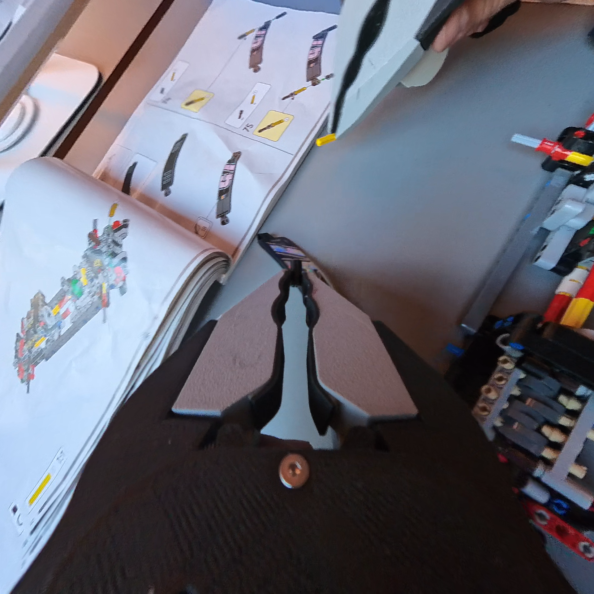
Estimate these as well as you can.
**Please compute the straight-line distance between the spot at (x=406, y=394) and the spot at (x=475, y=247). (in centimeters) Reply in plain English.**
The spot at (x=406, y=394) and the spot at (x=475, y=247) are 13.9cm apart.

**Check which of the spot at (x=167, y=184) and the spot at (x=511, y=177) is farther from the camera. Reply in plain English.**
From the camera's viewpoint, the farther of the spot at (x=167, y=184) and the spot at (x=511, y=177) is the spot at (x=167, y=184).

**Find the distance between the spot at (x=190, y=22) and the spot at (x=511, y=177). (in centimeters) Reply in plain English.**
Measured point to point, the spot at (x=190, y=22) and the spot at (x=511, y=177) are 37.1cm apart.

